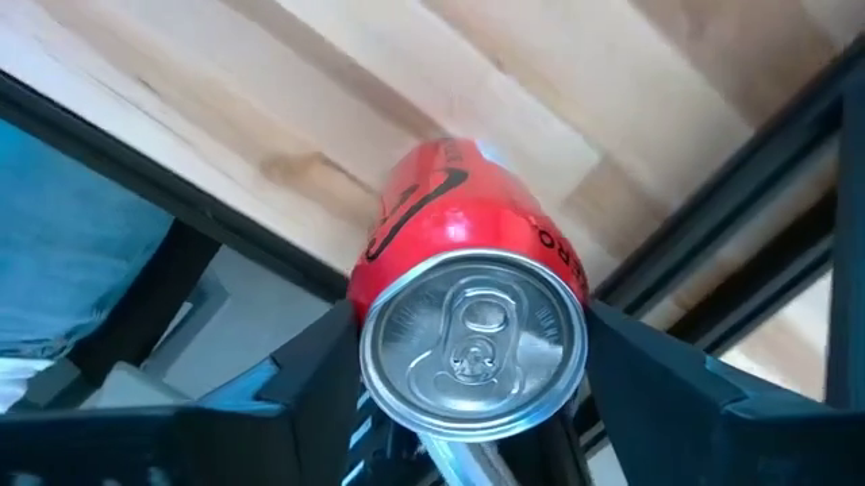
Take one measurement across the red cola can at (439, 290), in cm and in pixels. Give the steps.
Actual span ~ 5.3 cm
Opposite edges: (349, 290), (585, 290)
Span in pixels = 585 - 349 = 236 px
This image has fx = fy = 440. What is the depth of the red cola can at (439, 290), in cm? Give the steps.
Distance from the camera = focal length * actual span / span in pixels = 440 * 5.3 / 236 = 9.9 cm
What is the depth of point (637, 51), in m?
0.189
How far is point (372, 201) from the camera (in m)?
0.217
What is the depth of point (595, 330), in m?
0.093
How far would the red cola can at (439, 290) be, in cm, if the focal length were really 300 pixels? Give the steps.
Distance from the camera = focal length * actual span / span in pixels = 300 * 5.3 / 236 = 6.7 cm
